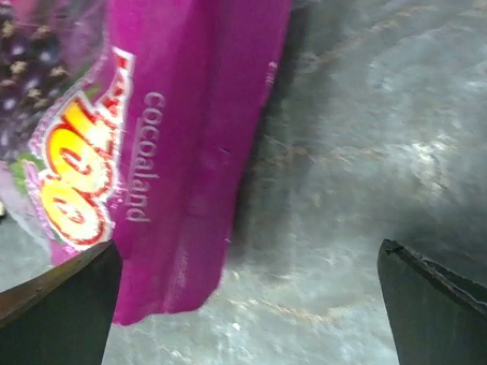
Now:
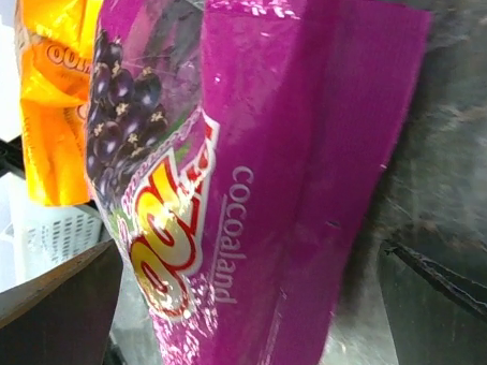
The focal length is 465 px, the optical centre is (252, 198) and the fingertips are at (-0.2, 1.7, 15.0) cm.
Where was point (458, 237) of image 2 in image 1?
[324, 155]
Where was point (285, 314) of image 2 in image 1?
[189, 238]
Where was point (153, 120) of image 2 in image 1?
[54, 74]
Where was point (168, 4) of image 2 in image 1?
out of view
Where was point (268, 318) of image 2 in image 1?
[175, 241]
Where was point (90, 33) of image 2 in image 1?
out of view
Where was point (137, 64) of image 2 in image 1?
[31, 24]
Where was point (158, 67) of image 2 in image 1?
[53, 25]
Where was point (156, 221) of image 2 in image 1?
[70, 154]
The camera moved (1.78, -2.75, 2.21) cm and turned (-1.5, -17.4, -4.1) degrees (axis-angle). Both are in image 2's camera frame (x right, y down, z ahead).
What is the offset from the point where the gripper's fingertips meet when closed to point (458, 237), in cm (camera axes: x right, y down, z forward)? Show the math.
In image 1: (324, 155)
Lens distortion: small
Without the rotation = (324, 155) rotated by (1.5, 17.4, 4.1) degrees = (485, 149)
Disparity in y = 149 − 237 = -88 px
Pixels from centre = 149 − 198 = -49 px
Depth = (focal length × move down − pixels from centre × move ahead) / disparity = (465 × (-2.75) − (-49) × 2.21) / (-88) = (-1278.75 − (-108.29)) / (-88) = -1170.46 / (-88) = 13.3 cm
Right of the camera = (x − centre x) × depth / focal length = (458 − 252) × 13.3 / 465 = 5.9 cm
Down from the camera = (y − centre y) × depth / focal length = (237 − 198) × 13.3 / 465 = 1.1 cm
Offset = (right, down, depth) − fingertips = (5.9, 1.1, 13.3) − (-0.2, 1.7, 15.0) = (6.1, -0.6, -1.7) cm
Would the fingertips close on that exact spot? no
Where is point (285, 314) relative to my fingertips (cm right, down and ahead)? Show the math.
In image 1: (189, 238)
Lens distortion: small
Without the rotation = (189, 238) rotated by (1.5, 17.4, 4.1) degrees = (329, 226)
Disparity in y = 226 − 314 = -88 px
Pixels from centre = 226 − 198 = 28 px
Depth = (focal length × move down − pixels from centre × move ahead) / disparity = (465 × (-2.75) − 28 × 2.21) / (-88) = (-1278.75 − 61.88) / (-88) = -1340.63 / (-88) = 15.2 cm
Right of the camera = (x − centre x) × depth / focal length = (285 − 252) × 15.2 / 465 = 1.1 cm
Down from the camera = (y − centre y) × depth / focal length = (314 − 198) × 15.2 / 465 = 3.8 cm
Offset = (right, down, depth) − fingertips = (1.1, 3.8, 15.2) − (-0.2, 1.7, 15.0) = (1.3, 2.1, 0.2) cm
Would the fingertips close on that exact spot? maybe
